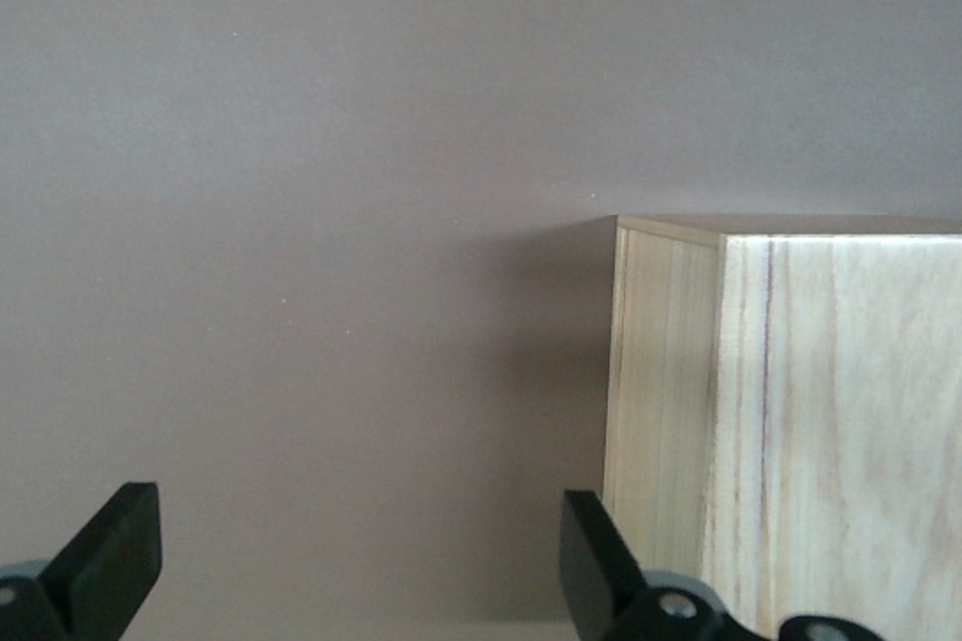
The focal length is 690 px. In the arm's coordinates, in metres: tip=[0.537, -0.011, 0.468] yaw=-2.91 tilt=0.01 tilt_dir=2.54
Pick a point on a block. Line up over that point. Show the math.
Block: at (783, 427)
Where the gripper would land: (389, 290)
Error right in the picture ≈ 0.255 m
Error up in the picture ≈ -0.070 m
Picture right, in the arm's axes = (cos(yaw), sin(yaw)) = (cos(-2.91), sin(-2.91)) = (-0.973, -0.230)
Picture up, in the arm's axes = (-sin(yaw), cos(yaw)) = (0.230, -0.973)
Move = error right × picture right + error up × picture up = 0.255 × (-0.973, -0.230) + (-0.070) × (0.230, -0.973) = (-0.264, 0.009) m
Target = tip + move = (0.537, -0.011) + (-0.264, 0.009) = (0.273, -0.002) m
Length of the move = √((-0.264)² + 0.009²) = 0.264 m
Lined up already (within 0.02 m)? 0.264 ≥ 0.02, so no
